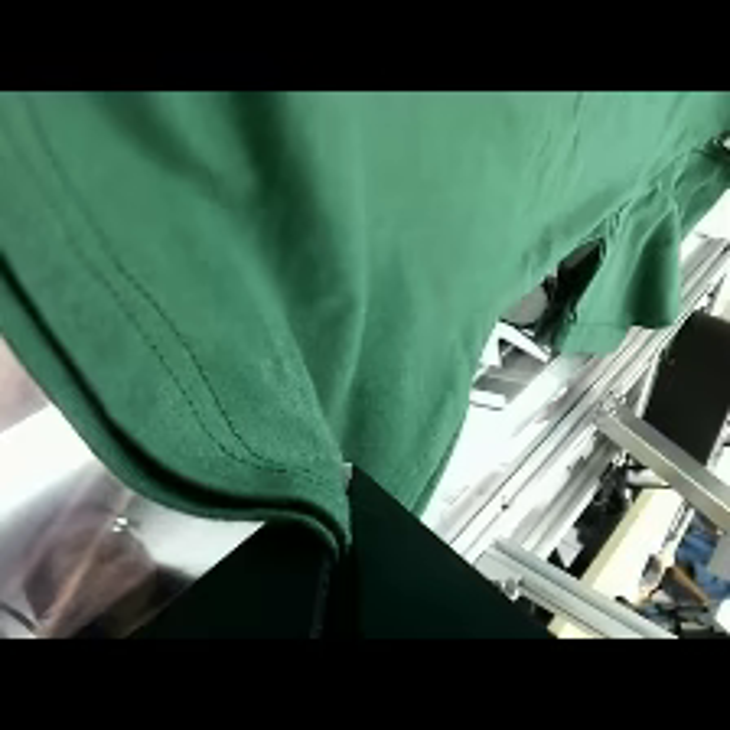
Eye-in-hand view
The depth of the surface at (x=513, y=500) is 22.0 inches.
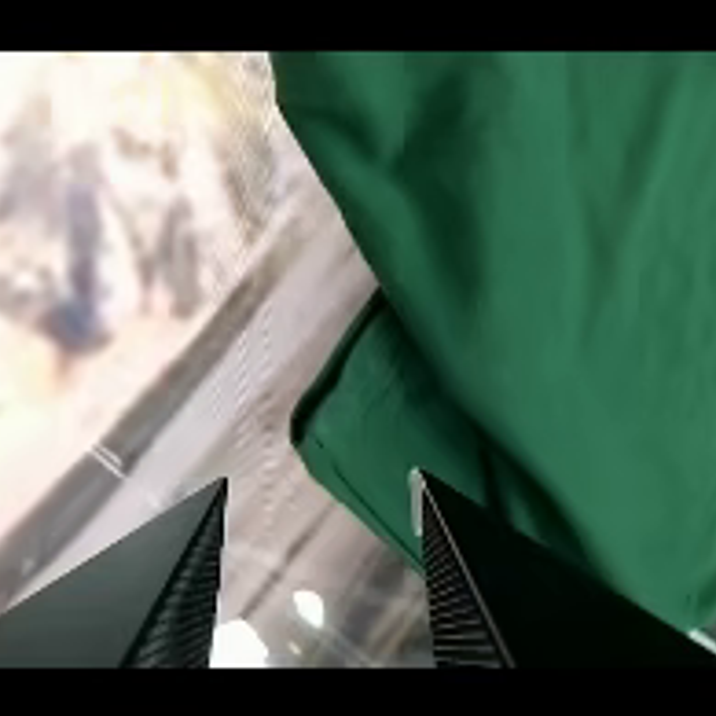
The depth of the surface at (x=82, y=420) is 8.3 inches.
